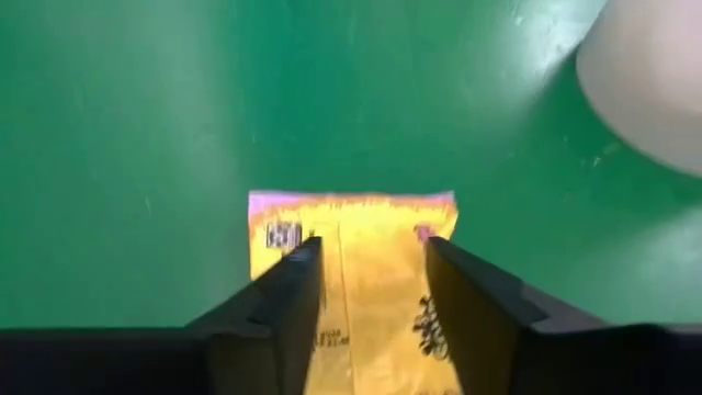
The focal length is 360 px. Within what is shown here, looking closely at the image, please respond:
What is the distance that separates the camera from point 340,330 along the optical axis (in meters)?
0.119

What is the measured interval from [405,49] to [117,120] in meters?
0.148

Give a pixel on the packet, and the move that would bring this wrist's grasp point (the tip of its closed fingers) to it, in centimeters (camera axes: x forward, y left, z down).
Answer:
[350, 263], offset (1.8, 1.0, 0.6)

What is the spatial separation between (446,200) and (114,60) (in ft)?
0.570

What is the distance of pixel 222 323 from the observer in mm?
58

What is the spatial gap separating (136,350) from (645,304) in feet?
0.599

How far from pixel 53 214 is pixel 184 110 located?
6.7 cm

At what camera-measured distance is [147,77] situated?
0.563ft

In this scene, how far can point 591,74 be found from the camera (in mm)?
181

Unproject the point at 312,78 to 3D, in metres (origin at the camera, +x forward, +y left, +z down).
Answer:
(0.181, 0.019, -0.059)

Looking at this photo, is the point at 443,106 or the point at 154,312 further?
the point at 443,106

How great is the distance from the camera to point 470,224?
153mm

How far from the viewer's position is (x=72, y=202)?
140 mm

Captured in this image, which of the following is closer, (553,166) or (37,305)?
(37,305)

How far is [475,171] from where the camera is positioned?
16.6cm

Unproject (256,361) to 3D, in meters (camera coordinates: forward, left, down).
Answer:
(0.047, 0.012, 0.022)

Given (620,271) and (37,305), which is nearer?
(37,305)

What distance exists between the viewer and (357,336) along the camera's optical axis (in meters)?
0.120
